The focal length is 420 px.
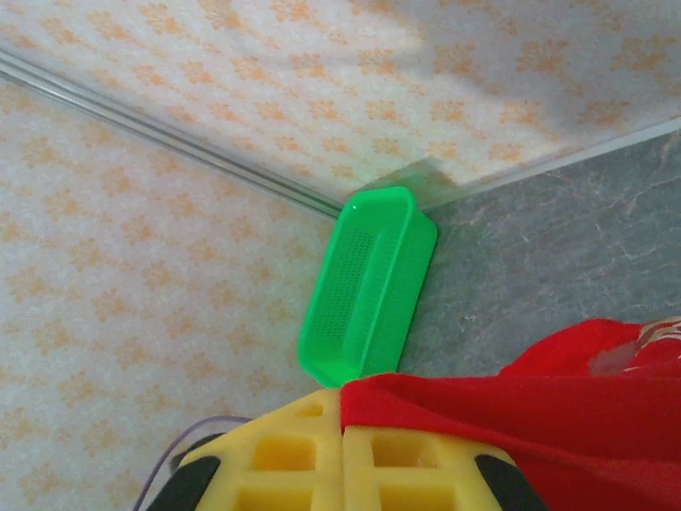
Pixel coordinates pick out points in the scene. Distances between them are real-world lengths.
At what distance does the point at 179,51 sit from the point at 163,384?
55.6 cm

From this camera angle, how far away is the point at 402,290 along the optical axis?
701 millimetres

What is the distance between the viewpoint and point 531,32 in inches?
16.71

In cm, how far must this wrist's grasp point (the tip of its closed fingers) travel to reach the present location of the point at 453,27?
45.7

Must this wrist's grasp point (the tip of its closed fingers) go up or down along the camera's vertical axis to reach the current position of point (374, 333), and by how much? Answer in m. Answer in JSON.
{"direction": "down", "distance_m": 0.096}

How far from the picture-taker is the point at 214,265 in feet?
2.701

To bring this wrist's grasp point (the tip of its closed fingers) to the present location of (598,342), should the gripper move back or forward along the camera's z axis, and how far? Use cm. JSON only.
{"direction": "forward", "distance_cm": 34.6}

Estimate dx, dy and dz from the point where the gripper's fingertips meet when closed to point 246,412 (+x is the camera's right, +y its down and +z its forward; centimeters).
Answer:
(-19.5, 28.1, 72.3)

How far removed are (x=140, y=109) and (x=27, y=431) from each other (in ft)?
1.849

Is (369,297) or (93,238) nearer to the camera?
(93,238)

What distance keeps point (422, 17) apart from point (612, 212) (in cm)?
31.5

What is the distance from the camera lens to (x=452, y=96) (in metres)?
0.542

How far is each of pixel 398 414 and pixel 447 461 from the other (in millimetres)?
14

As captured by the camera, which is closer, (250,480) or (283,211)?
(250,480)

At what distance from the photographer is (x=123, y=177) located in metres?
0.759

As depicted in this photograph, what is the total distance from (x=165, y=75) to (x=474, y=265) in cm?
56.4

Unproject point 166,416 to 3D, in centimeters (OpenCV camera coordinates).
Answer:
(-32.1, 29.6, 74.3)

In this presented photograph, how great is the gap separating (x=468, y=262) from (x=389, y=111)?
26.6 cm

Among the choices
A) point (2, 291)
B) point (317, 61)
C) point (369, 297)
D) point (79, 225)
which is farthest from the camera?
point (369, 297)

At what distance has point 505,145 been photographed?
0.610 meters

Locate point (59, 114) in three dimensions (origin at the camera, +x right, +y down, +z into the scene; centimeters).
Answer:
(-49.9, -24.0, 71.8)

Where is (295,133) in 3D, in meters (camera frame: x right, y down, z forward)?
(-0.086, -0.204, 0.718)

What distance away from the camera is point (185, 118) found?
0.751 m

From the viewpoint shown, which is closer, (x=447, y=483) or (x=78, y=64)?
(x=447, y=483)

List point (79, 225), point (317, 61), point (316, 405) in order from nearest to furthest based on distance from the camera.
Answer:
point (316, 405), point (317, 61), point (79, 225)

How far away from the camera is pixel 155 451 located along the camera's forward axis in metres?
0.726

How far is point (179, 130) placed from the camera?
790 millimetres
